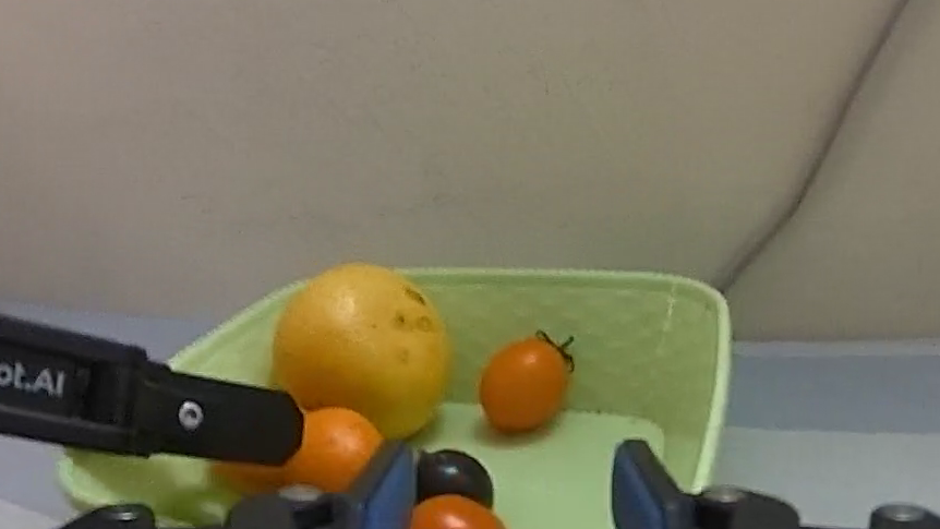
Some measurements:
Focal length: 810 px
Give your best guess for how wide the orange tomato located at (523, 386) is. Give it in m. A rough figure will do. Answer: 0.03 m
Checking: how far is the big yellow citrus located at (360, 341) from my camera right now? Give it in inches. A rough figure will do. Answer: 11 in
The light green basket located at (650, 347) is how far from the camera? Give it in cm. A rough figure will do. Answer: 29 cm
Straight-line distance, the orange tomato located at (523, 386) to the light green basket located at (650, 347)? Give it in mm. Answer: 48 mm
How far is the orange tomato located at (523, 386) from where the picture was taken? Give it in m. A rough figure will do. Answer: 0.28 m
